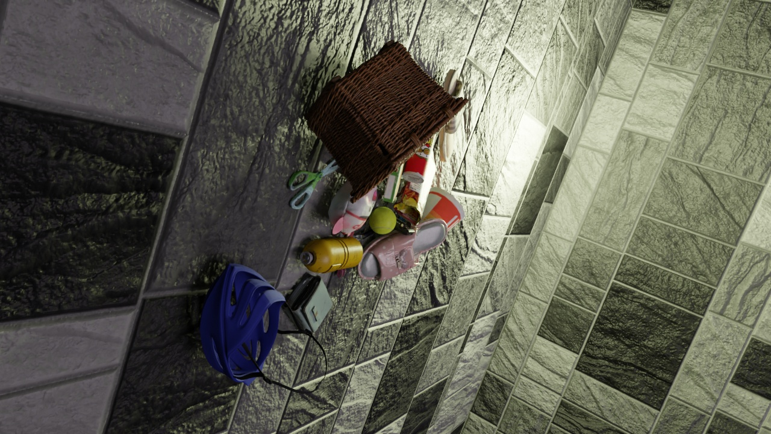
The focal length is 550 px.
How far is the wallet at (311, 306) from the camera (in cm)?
120.0
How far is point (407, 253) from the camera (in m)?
1.365
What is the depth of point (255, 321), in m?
0.861
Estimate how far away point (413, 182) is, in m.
1.321
